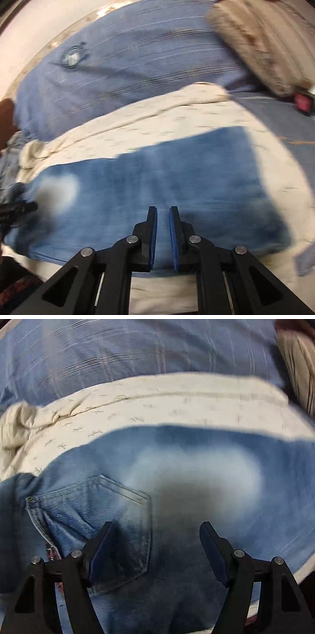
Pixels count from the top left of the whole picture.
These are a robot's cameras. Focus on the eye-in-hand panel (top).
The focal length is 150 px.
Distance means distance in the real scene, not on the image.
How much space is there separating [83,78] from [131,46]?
209 millimetres

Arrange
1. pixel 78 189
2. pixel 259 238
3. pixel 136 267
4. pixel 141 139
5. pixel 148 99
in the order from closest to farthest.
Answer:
pixel 136 267, pixel 259 238, pixel 78 189, pixel 141 139, pixel 148 99

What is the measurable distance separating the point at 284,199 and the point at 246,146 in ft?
0.296

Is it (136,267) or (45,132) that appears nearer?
(136,267)

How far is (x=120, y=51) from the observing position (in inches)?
16.03

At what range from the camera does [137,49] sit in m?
0.399

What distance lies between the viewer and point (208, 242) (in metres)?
0.070

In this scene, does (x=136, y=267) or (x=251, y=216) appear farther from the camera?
(x=251, y=216)

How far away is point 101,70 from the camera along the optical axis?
1.436ft

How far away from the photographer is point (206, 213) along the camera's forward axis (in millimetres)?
137

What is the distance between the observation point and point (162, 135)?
0.255 m

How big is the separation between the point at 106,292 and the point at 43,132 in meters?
0.764

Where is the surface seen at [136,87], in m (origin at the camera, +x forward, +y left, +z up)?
(0.450, 0.067, 0.230)

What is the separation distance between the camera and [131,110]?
398 mm

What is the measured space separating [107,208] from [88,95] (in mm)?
463

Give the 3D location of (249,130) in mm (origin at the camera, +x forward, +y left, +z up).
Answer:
(199, -143, 45)

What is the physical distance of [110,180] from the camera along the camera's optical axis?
0.219 metres
